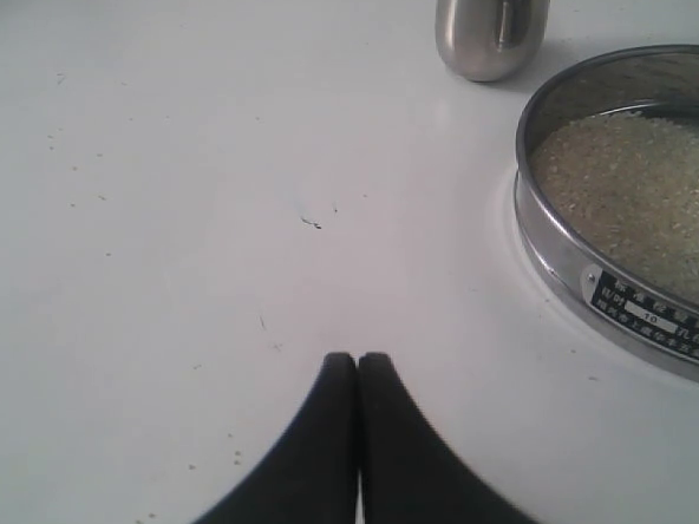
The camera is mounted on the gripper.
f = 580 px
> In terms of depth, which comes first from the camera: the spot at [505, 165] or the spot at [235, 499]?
the spot at [235, 499]
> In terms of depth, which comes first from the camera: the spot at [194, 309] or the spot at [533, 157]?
the spot at [194, 309]
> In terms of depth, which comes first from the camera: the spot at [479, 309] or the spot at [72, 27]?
the spot at [479, 309]
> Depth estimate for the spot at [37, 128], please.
0.40 m
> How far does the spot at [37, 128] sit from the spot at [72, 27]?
0.15 m
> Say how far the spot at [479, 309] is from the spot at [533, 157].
0.11 m
